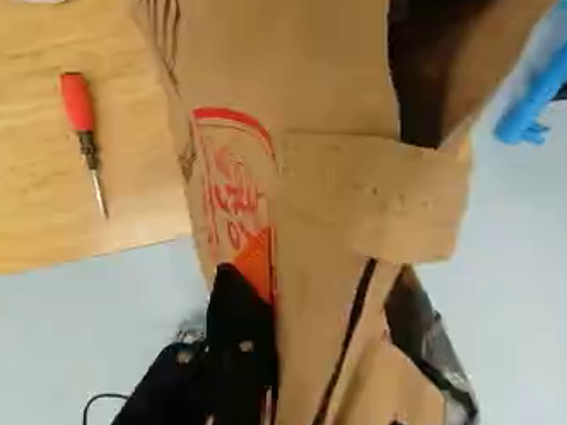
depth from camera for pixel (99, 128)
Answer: Roughly 46.4 centimeters.
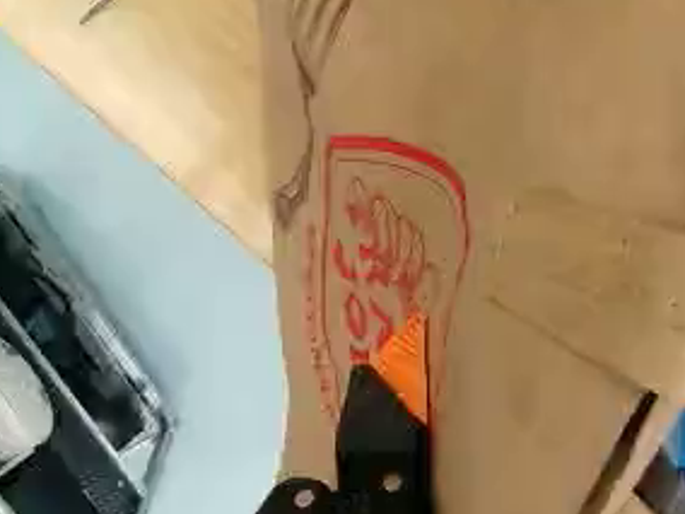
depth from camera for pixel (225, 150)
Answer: Roughly 45.1 centimeters.
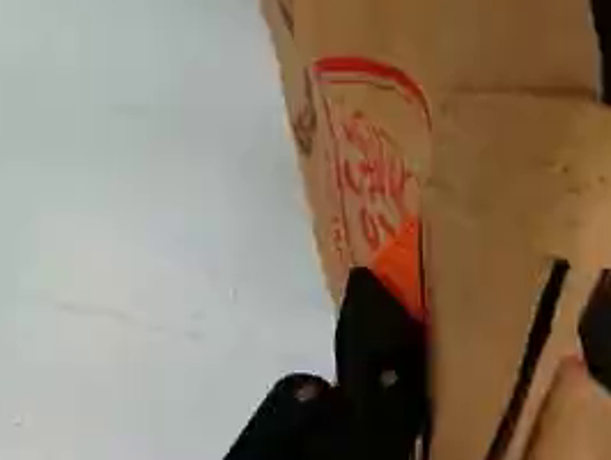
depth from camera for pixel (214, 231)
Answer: Roughly 55.2 centimeters.
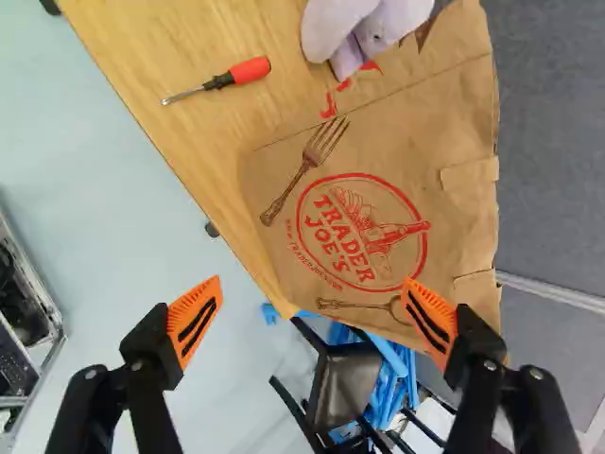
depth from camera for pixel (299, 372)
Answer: Roughly 151.3 centimeters.
